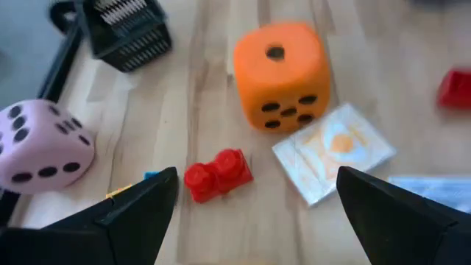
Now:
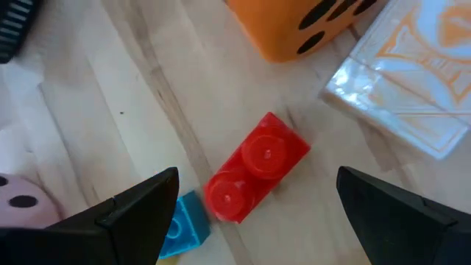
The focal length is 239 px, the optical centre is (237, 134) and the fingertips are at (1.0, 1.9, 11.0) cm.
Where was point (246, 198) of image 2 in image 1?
[206, 186]
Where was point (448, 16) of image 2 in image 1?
[336, 138]
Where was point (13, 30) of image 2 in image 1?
[139, 60]
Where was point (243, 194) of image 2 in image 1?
[205, 182]
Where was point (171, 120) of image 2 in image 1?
[189, 137]
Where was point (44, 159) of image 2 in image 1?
[106, 126]
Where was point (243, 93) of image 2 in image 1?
[233, 138]
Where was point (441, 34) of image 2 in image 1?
[331, 146]
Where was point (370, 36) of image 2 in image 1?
[301, 133]
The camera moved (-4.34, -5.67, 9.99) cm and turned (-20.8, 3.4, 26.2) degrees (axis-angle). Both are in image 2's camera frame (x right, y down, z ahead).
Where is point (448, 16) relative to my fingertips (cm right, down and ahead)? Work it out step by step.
Same point in image 1: (336, 138)
Lens distortion: small
Corrected for the turn = (336, 138) rotated by (20.8, -3.4, -26.2) degrees = (299, 6)
Parallax in x = 299 - 448 = -149 px
Pixels from centre = 299 - 237 = 62 px
Depth = (focal length * move right - pixels from centre * move ahead) / parallax = (239 * (-4.34) - 62 * 9.99) / (-149) = (-1037.26 - 619.38) / (-149) = -1656.64 / (-149) = 11.1 cm
Right of the camera = (x - centre x) * depth / focal length = (448 - 237) * 11.1 / 239 = 9.8 cm
Down from the camera = (y - centre y) * depth / focal length = (16 - 134) * 11.1 / 239 = -5.5 cm
From the fingertips = (right, down, depth) - fingertips = (9.8, -5.5, 11.1) - (1.0, 1.9, 11.0) = (8.8, -7.4, 0.1) cm
Would the fingertips close on that exact spot? no
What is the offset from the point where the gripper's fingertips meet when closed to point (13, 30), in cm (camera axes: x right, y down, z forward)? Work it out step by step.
Same point in image 1: (139, 60)
Lens distortion: small
Corrected for the turn = (139, 60) rotated by (20.8, -3.4, -26.2) degrees = (55, 18)
Parallax in x = 55 - 13 = 42 px
Pixels from centre = 55 - 237 = -182 px
Depth = (focal length * move right - pixels from centre * move ahead) / parallax = (239 * (-4.34) - (-182) * 9.99) / 42 = (-1037.26 - (-1818.18)) / 42 = 780.92 / 42 = 18.6 cm
Right of the camera ≈ -17.6 cm
Down from the camera ≈ -8.2 cm
From the fingertips = (right, down, depth) - fingertips = (-17.6, -8.2, 18.6) - (1.0, 1.9, 11.0) = (-18.6, -10.1, 7.6) cm
Would the fingertips close on that exact spot? no
